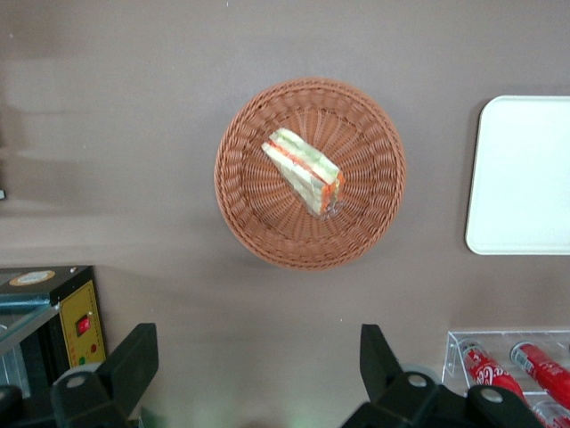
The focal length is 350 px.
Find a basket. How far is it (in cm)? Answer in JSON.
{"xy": [241, 204], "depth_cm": 56.4}
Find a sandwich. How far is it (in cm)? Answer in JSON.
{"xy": [302, 169], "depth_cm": 47.4}
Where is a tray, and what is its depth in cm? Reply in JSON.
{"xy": [520, 175], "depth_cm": 57.7}
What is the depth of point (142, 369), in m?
0.13
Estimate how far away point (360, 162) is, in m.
0.56
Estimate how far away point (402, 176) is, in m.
0.53
